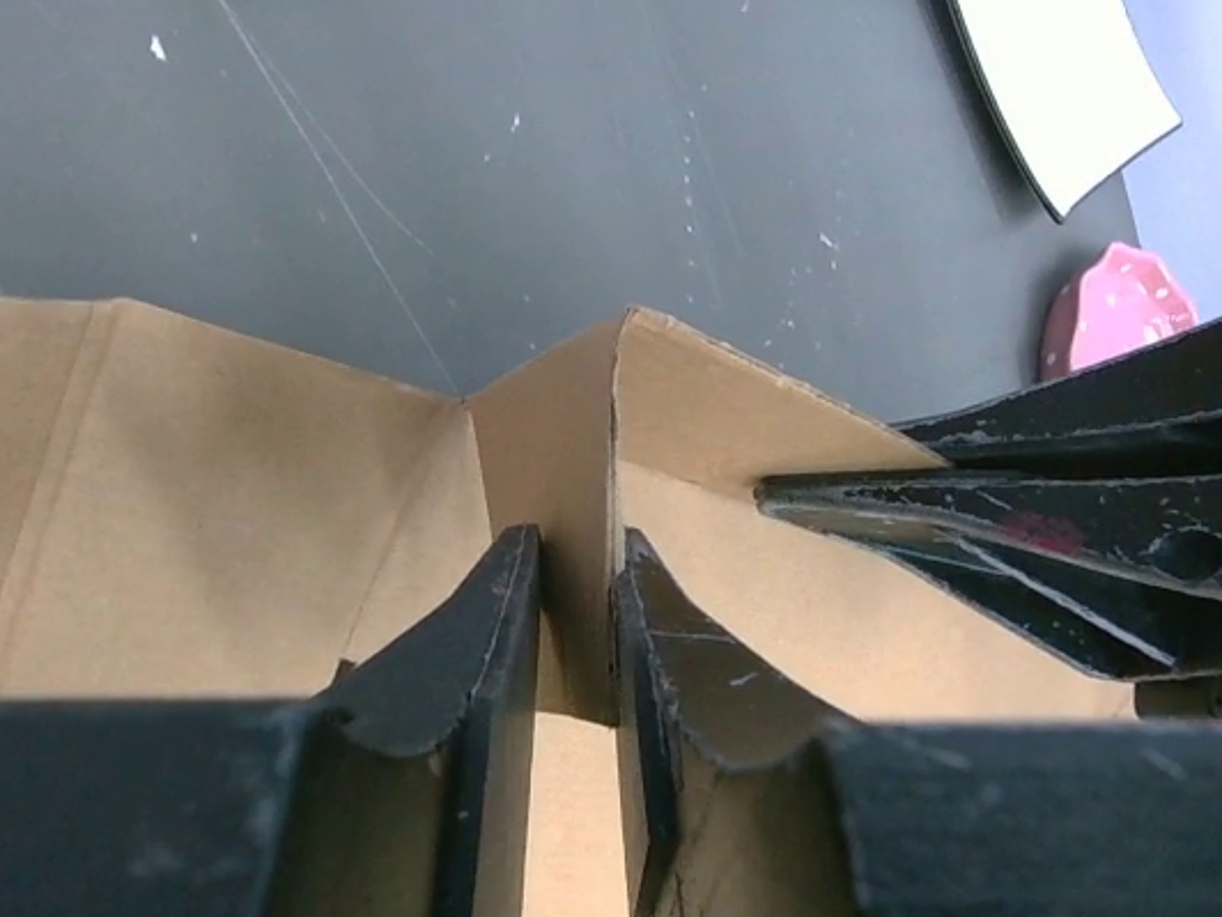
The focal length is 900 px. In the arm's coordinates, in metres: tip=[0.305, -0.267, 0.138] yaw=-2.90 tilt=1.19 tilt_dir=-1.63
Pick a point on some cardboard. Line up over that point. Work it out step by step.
Cardboard: pixel (109, 499)
Going straight down, the gripper lands at: (318, 582)
Gap right in the picture ≈ -0.055 m
Gap up in the picture ≈ 0.018 m
Picture right, in the arm's axes = (cos(yaw), sin(yaw)) = (cos(-2.90), sin(-2.90)) = (-0.971, -0.239)
Picture up, in the arm's axes = (-sin(yaw), cos(yaw)) = (0.239, -0.971)
Move = gap right × picture right + gap up × picture up = -0.055 × (-0.971, -0.239) + 0.018 × (0.239, -0.971) = (0.058, -0.004) m
Goal = tip + move = (0.305, -0.267) + (0.058, -0.004) = (0.363, -0.271) m
Length of the move = √(0.058² + (-0.004)²) = 0.058 m
Already lined up (within 0.02 m)? 0.058 ≥ 0.02, so no
